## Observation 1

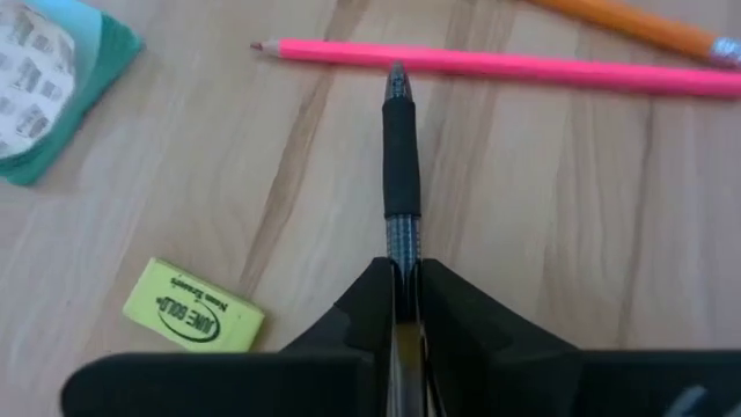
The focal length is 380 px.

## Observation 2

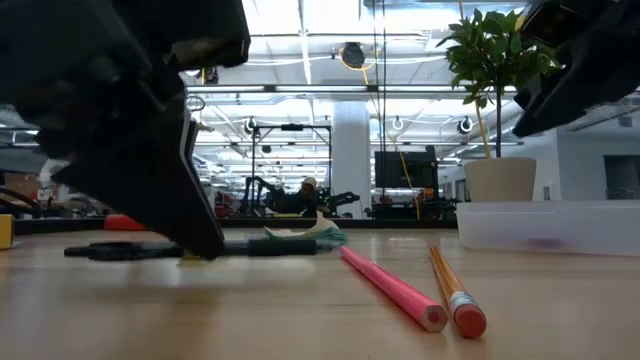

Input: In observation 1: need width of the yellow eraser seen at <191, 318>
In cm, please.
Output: 2.1 cm
